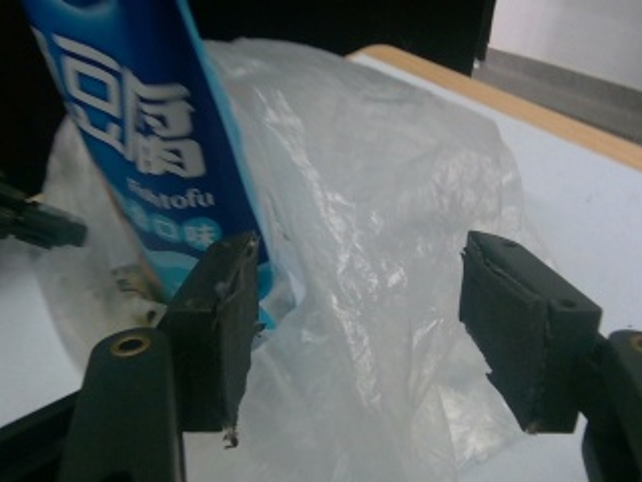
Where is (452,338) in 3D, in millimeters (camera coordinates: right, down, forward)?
(68, 51, 226)

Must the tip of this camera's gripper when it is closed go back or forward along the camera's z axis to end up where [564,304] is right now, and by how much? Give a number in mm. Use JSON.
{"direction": "back", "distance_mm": 42}

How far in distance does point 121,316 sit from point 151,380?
0.521ft

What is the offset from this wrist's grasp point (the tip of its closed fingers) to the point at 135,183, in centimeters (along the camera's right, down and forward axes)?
(-7.9, -2.8, 5.1)

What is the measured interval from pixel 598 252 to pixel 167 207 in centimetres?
25.5

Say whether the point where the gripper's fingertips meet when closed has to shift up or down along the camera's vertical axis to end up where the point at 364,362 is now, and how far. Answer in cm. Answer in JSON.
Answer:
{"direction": "down", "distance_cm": 5.3}

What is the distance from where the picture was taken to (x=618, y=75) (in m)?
1.444

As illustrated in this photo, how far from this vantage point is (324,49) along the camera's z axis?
1.406 m

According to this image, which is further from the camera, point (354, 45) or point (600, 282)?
point (354, 45)

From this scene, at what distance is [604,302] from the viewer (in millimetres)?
245

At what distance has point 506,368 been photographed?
8.0cm

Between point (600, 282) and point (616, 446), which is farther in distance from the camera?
point (600, 282)

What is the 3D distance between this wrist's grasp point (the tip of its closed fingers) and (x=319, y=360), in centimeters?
11.6

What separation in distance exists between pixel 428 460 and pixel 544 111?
0.343 meters

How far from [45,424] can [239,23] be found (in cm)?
129.0

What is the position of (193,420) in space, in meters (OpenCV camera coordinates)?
(-0.022, 0.031, 0.075)

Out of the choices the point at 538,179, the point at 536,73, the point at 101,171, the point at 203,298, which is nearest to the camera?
the point at 203,298

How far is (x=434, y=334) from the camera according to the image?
22.7 centimetres

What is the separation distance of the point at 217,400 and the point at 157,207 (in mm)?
107

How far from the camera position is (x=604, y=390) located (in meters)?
0.064

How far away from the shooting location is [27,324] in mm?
269

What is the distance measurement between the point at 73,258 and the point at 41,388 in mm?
90

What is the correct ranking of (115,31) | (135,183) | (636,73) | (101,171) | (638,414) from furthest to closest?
(636,73) > (101,171) > (135,183) > (115,31) > (638,414)

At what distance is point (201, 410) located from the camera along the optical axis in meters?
0.075

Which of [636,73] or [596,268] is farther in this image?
[636,73]

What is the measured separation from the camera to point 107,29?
0.139m

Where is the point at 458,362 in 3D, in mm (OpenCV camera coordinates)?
(69, 61, 217)
